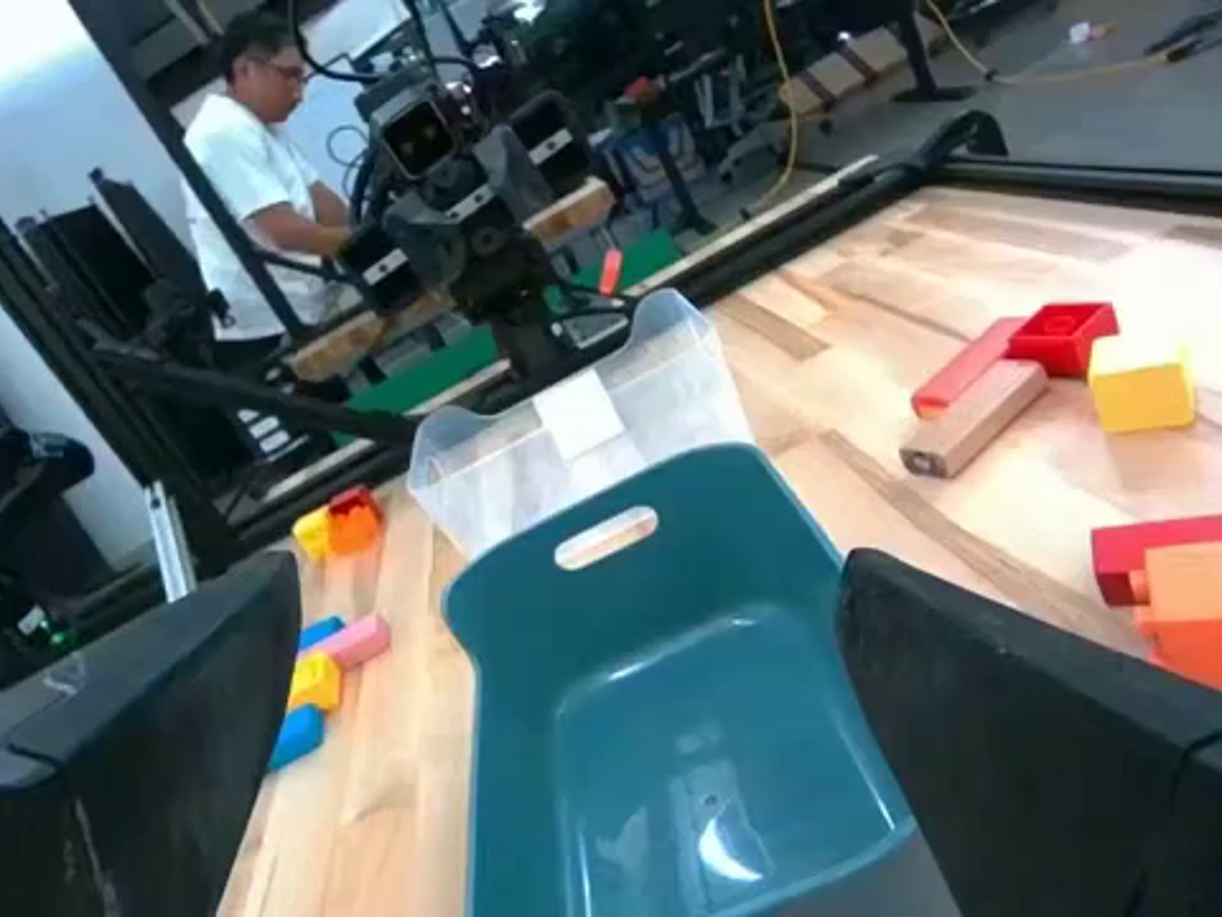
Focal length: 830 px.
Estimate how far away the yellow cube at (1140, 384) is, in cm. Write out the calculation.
Actual span ~ 3.8 cm
Opposite edges: (1135, 336), (1145, 430)
Apparent span = sqrt((1145 - 1135)**2 + (430 - 336)**2) = 95 px
Depth = focal length * actual span / apparent span = 830 * 3.8 / 95 = 33.2 cm
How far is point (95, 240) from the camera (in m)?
2.447
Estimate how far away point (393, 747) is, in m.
0.420
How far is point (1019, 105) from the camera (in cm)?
319.7
